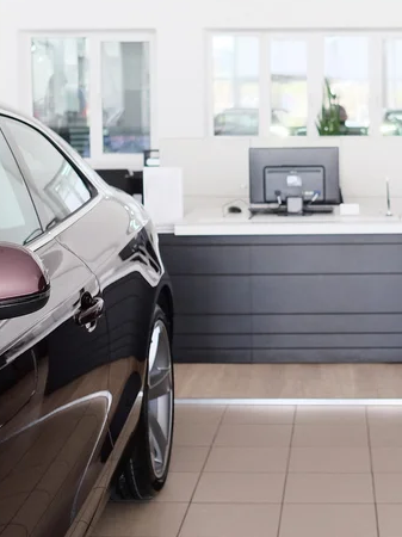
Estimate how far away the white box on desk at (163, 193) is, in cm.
531.2
